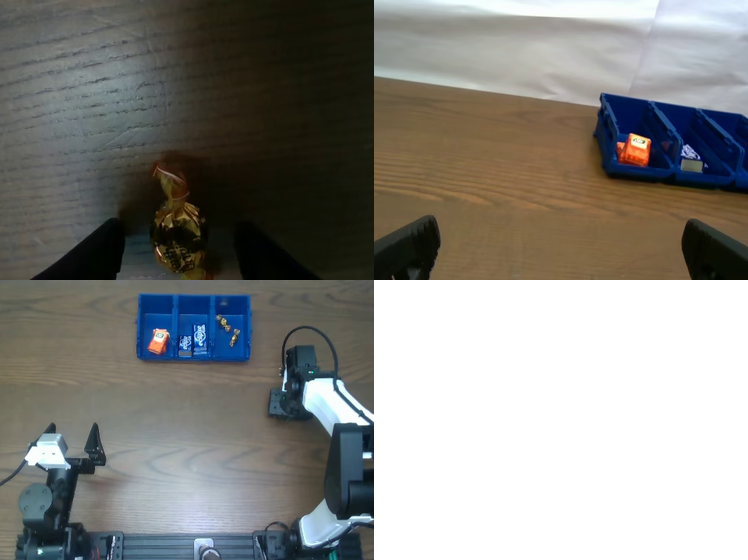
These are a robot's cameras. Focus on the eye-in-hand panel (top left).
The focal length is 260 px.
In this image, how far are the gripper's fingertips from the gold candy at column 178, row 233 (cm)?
1.7 cm
